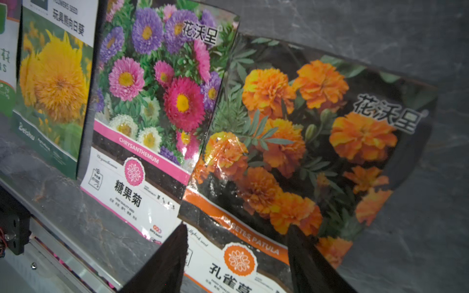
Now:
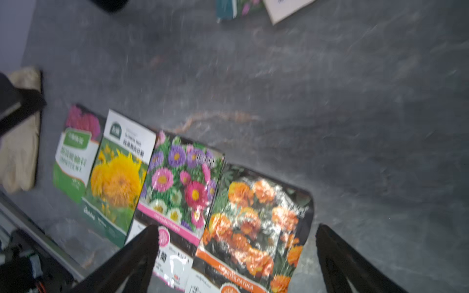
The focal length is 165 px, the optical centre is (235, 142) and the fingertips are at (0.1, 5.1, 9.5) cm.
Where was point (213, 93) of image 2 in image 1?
out of view
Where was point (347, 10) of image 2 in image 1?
out of view
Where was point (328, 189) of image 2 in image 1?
[459, 71]
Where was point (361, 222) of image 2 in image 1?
out of view
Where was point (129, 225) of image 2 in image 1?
[80, 149]
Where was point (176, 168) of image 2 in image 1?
[147, 55]
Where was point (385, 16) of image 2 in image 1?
out of view
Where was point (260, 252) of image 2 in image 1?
[299, 198]
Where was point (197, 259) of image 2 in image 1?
[186, 205]
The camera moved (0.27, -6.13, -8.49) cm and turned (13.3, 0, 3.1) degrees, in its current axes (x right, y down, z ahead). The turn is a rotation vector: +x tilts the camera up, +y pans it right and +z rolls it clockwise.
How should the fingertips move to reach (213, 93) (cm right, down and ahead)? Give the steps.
In image 1: out of view, so can't triangulate
Depth ≈ 21.5 cm
Right of the camera ≈ -2.8 cm
Down from the camera ≈ -6.0 cm
From the fingertips = (right, down, depth) - fingertips = (-2.8, -6.0, 21.5) - (0.1, 5.1, 9.5) = (-2.9, -11.1, 12.0) cm
Between the fingers? no
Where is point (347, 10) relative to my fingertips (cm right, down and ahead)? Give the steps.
In image 1: out of view, so can't triangulate
Depth ≈ 17.0 cm
Right of the camera ≈ 11.7 cm
Down from the camera ≈ -12.7 cm
From the fingertips = (right, down, depth) - fingertips = (11.7, -12.7, 17.0) - (0.1, 5.1, 9.5) = (11.6, -17.8, 7.5) cm
Between the fingers? no
